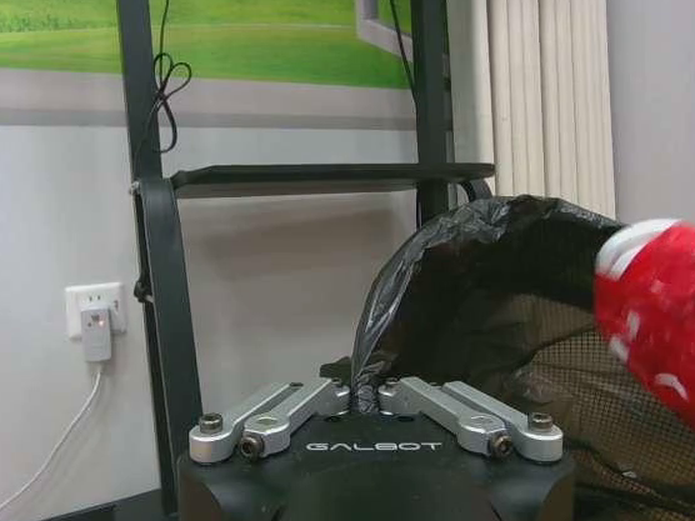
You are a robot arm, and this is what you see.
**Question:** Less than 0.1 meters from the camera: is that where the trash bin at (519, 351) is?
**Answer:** nope

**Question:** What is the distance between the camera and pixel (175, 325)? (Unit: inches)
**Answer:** approximately 22.8 inches

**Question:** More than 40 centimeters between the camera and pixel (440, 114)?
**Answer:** yep

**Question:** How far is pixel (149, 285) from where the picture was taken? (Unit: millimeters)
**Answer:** approximately 653 millimeters

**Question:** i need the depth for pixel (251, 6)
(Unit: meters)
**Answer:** approximately 0.877 meters

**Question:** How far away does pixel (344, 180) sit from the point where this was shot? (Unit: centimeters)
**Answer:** approximately 66.0 centimeters

